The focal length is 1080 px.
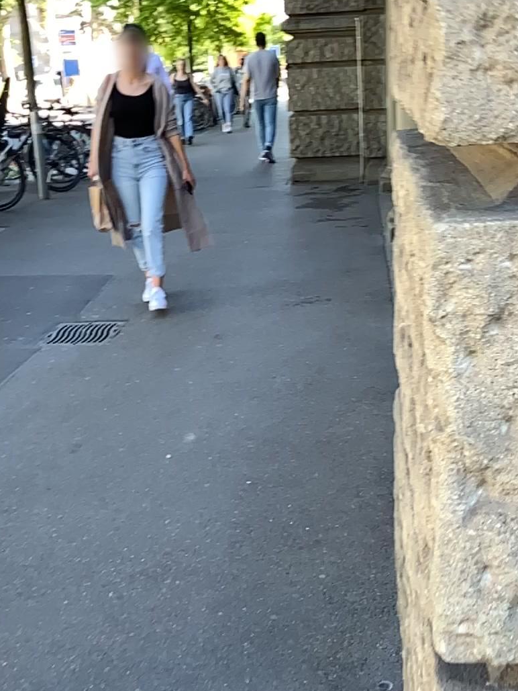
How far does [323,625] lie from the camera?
272 cm

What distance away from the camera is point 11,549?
3.27m

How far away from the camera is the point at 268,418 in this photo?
4357mm

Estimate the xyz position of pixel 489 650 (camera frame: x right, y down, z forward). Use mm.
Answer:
(226, 299, 1047)

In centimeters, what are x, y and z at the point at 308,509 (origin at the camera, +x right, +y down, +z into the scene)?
(16, 52, 344)

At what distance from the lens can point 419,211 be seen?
3.71 ft

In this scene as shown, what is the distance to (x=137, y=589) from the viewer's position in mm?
2970

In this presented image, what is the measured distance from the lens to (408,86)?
1.24 meters

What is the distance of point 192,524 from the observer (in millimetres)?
3388

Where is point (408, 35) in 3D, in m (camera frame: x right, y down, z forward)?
(0.17, -0.35, 1.24)

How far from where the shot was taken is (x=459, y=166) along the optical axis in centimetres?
113

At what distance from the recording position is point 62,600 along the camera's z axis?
2936 mm
